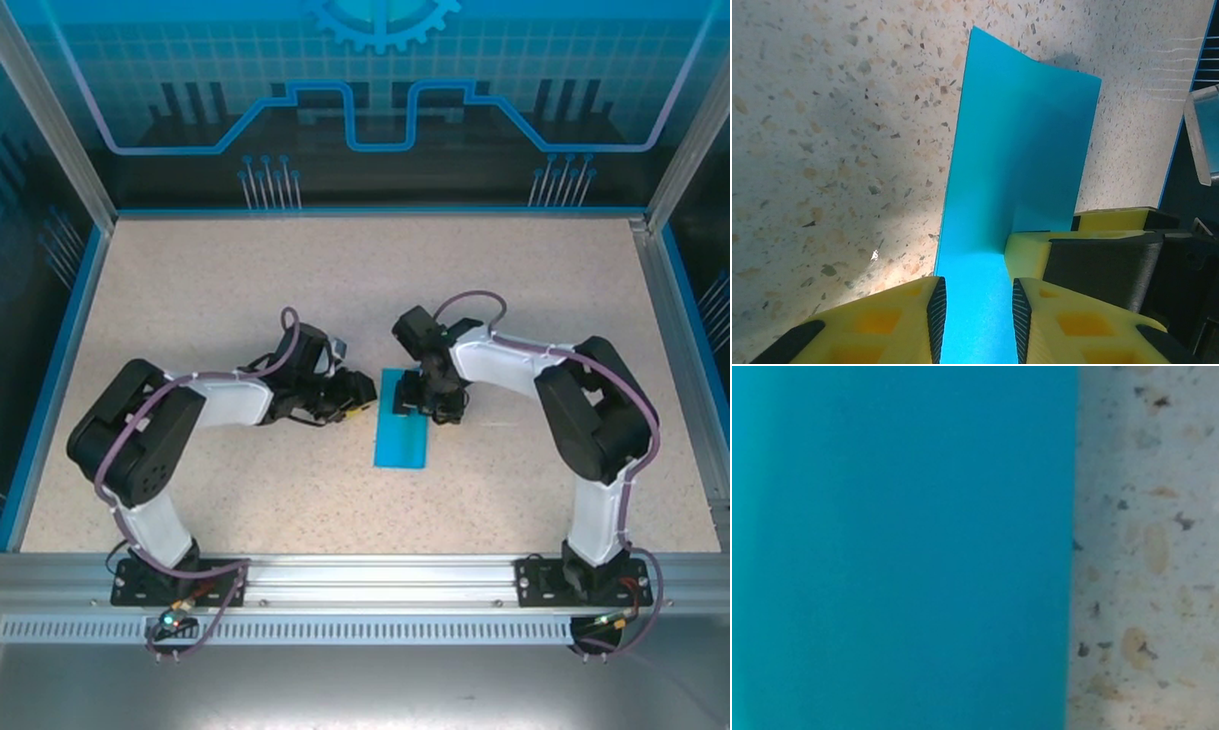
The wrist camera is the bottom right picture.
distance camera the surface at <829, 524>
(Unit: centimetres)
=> 7.5 centimetres
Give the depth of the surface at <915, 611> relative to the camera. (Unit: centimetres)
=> 7.5 centimetres
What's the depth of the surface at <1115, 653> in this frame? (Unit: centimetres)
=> 7.4 centimetres
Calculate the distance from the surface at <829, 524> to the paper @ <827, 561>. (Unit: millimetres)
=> 5 millimetres
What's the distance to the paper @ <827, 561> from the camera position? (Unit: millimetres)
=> 76 millimetres
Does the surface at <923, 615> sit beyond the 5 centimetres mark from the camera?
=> yes
